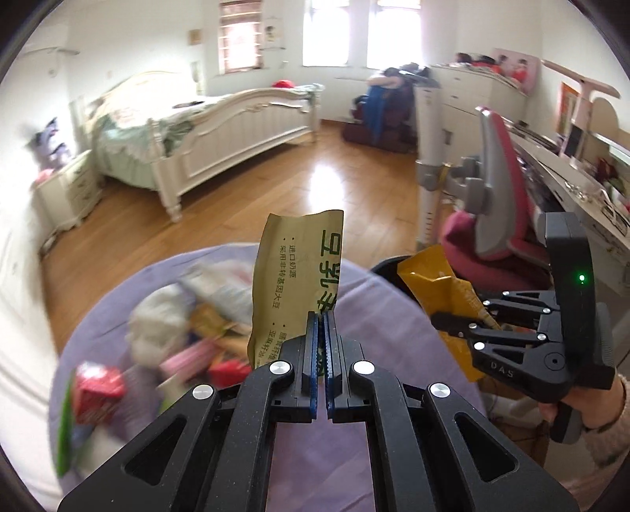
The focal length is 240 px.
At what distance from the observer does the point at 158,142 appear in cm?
102.5

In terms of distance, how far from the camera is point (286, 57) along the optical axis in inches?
106.00

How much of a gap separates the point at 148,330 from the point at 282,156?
224.2 centimetres

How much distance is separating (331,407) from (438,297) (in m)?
0.17

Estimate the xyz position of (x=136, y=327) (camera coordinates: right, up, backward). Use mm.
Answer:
(-197, -70, -208)

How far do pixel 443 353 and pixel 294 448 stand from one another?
0.19 meters

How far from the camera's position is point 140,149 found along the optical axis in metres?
1.10

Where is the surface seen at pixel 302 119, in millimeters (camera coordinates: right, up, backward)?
(-138, 1471, -2181)

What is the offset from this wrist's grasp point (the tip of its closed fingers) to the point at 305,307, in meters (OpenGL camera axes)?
(-0.005, 0.010, -0.003)

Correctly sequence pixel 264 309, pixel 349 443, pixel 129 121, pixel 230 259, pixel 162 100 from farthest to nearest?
1. pixel 162 100
2. pixel 129 121
3. pixel 230 259
4. pixel 349 443
5. pixel 264 309

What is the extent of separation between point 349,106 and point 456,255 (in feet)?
10.11

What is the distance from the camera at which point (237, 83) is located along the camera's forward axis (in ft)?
9.40

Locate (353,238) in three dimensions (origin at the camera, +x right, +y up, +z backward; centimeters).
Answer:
(19.8, 12.8, -125.6)

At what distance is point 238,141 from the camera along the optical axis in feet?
5.29

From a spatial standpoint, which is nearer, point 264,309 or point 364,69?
point 264,309

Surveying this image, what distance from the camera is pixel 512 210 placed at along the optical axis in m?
0.41

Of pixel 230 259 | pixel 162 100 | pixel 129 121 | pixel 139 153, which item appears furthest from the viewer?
pixel 162 100

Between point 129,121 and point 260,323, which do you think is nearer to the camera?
point 260,323

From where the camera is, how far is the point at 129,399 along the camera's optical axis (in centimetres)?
17.8

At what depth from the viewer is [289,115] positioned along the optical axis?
78.22 inches

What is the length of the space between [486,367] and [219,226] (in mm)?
1405

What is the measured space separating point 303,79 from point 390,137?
5.837ft

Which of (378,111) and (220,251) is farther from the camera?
(378,111)

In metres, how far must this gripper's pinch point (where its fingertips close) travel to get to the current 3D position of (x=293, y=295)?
0.02

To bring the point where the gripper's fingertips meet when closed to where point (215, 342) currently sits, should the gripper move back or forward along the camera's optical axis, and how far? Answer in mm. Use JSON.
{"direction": "forward", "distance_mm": 88}

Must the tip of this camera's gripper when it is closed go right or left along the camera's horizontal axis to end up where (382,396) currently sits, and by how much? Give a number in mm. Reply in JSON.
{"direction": "right", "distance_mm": 20}

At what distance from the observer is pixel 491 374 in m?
0.12
